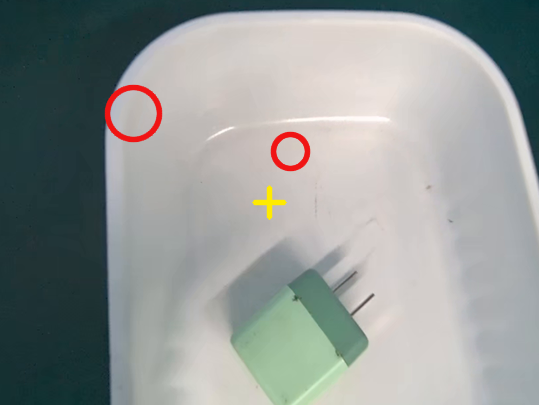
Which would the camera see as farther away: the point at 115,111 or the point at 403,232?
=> The point at 403,232 lies farther out.
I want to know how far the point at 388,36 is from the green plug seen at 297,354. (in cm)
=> Around 13.2 cm.
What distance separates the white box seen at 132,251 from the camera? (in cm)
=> 16.1 cm from the camera.
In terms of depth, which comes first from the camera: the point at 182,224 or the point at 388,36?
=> The point at 388,36 is closer.
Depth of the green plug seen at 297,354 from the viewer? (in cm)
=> Looks like 18.3 cm.
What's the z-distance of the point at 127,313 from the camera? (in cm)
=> Roughly 15.1 cm.
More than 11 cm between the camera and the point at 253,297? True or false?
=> true
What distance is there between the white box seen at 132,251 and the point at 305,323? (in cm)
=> Estimated: 7.2 cm.
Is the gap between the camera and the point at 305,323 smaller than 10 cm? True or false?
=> false
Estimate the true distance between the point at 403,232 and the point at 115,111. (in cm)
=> 14.0 cm
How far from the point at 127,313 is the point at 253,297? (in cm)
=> Close to 7.3 cm.
